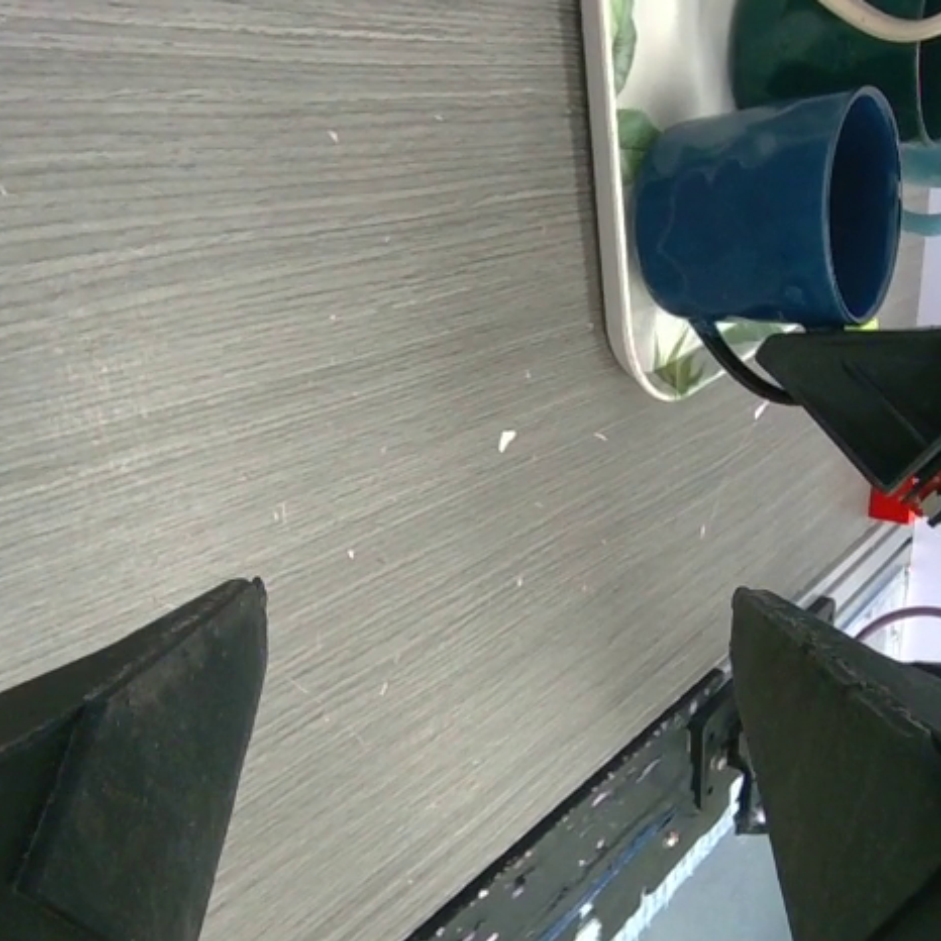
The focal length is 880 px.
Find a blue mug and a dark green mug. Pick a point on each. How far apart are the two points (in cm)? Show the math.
Blue mug: at (764, 196), depth: about 31.1 cm
Dark green mug: at (804, 55), depth: about 38.1 cm
Difference across the image: about 9.4 cm
Depth difference = 38.1 - 31.1 = 7.0 cm
Straight-line distance = sqrt(difference across the image^2 + depth difference^2) = sqrt(9.4^2 + 7.0^2) = 11.7 cm
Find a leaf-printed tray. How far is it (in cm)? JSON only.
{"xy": [657, 41], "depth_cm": 35.8}
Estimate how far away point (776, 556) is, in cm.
57.4
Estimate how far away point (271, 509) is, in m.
0.26
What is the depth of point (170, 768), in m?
0.11
